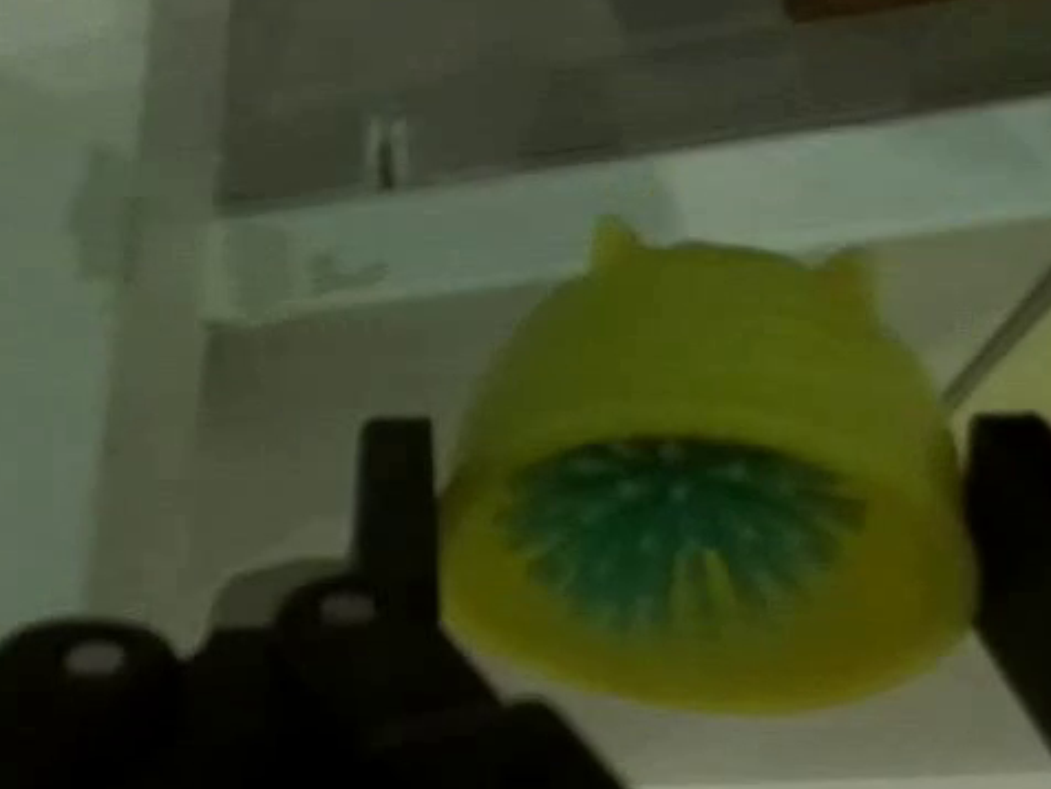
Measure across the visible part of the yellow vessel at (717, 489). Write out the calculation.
Actual size ≈ 5.2 cm
Opposite edges: (685, 709), (753, 250)
Apparent size = sqrt((753 - 685)^2 + (709 - 250)^2) = 464 px
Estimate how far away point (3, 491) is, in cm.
21.7
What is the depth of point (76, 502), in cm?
21.3
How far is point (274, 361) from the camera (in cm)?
26.2
